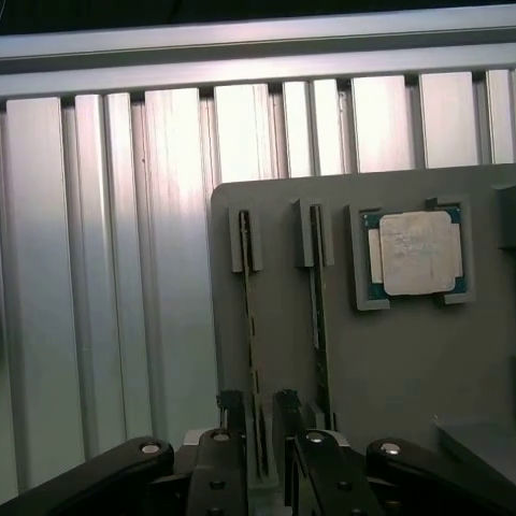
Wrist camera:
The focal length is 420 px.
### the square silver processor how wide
Close to 4.8 cm.

